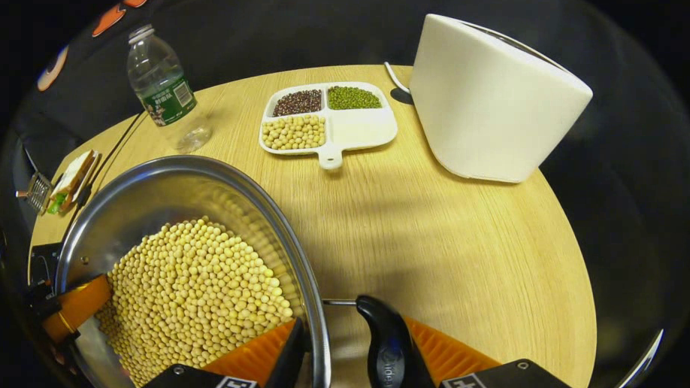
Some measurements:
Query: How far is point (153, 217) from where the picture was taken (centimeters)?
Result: Somewhere near 18.4 cm.
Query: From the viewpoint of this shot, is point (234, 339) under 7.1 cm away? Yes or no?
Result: no
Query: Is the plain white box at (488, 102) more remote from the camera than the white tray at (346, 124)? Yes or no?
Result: no
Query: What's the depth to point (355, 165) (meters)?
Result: Roughly 0.265 m from the viewpoint.
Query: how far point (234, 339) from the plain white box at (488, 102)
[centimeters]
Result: My estimate is 28.7 cm.
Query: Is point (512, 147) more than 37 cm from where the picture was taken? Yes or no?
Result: no
